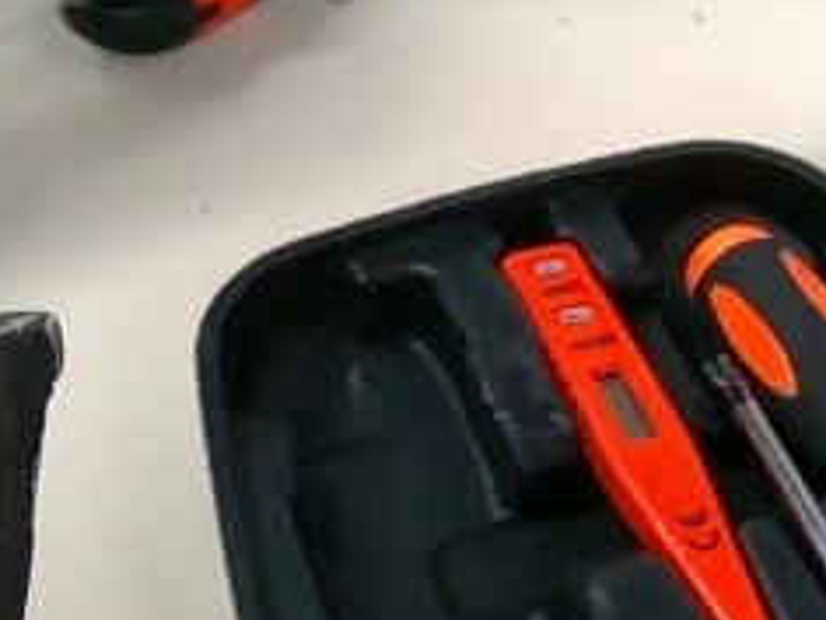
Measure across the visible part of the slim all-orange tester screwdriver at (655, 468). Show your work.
Physical size: about 1.9 cm
Opposite edges: (606, 493), (696, 448)
Size in the image = sqrt((696 - 606)^2 + (493 - 448)^2) = 101 px
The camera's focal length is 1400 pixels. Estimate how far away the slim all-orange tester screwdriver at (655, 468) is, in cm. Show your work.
Depth = focal length * physical size / size in the image = 1400 * 1.9 / 101 = 26.3 cm
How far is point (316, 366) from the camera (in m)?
0.282
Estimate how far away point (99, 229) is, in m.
0.330
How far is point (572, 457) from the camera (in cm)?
25.5
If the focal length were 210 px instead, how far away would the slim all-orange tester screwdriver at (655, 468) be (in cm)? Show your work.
Depth = focal length * physical size / size in the image = 210 * 1.9 / 101 = 4.0 cm
